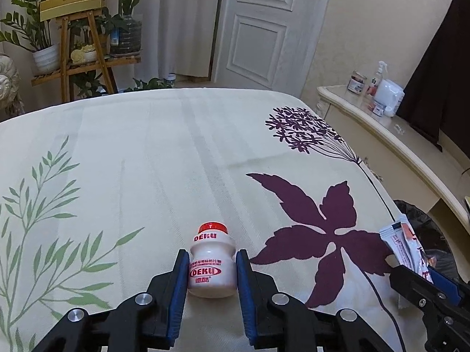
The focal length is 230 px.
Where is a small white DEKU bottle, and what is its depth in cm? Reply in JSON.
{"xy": [213, 265], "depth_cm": 10.5}
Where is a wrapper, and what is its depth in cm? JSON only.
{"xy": [405, 243], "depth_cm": 12.0}
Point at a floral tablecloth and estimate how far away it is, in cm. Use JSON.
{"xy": [140, 170], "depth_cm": 18.0}
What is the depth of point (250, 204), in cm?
17.0
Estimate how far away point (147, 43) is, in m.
1.39
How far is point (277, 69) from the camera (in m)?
1.42
